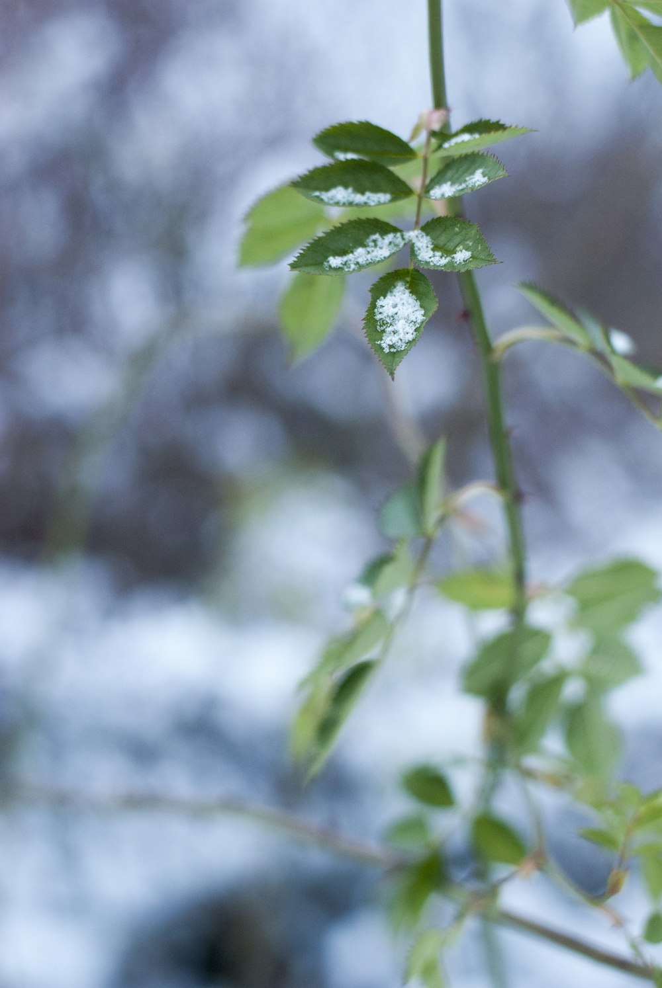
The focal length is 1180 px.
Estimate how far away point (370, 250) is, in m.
0.266
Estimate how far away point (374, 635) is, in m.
0.347
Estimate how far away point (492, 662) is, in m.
0.406
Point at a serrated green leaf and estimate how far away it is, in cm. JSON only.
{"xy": [352, 185], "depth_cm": 28.2}
